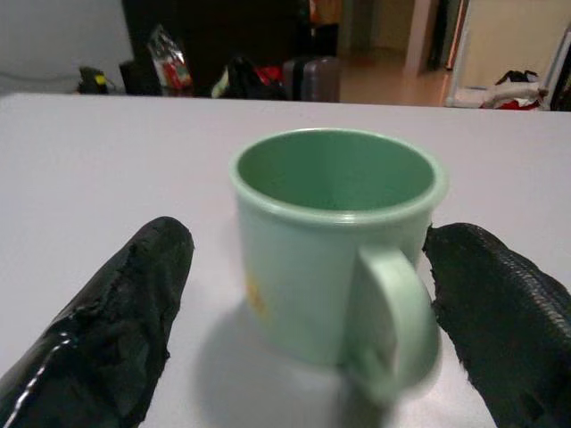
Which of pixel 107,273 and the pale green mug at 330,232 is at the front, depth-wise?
pixel 107,273
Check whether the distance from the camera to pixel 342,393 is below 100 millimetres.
no
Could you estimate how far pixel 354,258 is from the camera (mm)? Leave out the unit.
120
